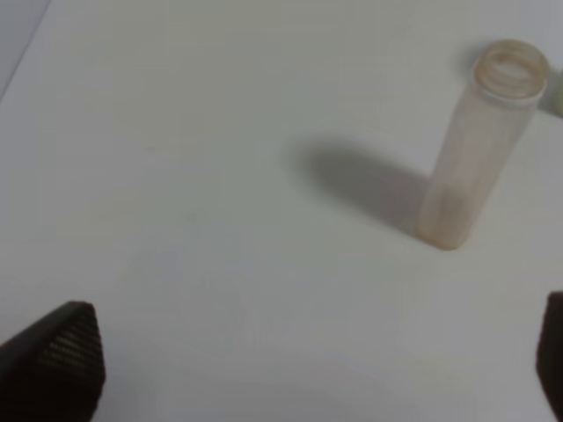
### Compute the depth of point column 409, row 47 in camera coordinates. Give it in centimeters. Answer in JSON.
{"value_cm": 51.8}

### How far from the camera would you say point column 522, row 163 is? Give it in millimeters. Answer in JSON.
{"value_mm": 426}

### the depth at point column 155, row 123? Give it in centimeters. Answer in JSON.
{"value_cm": 45.8}

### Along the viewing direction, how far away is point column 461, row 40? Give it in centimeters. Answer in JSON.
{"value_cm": 52.5}

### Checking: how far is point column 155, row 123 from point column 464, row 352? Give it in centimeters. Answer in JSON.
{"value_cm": 30.0}

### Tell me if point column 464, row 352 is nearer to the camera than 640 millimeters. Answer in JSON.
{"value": true}

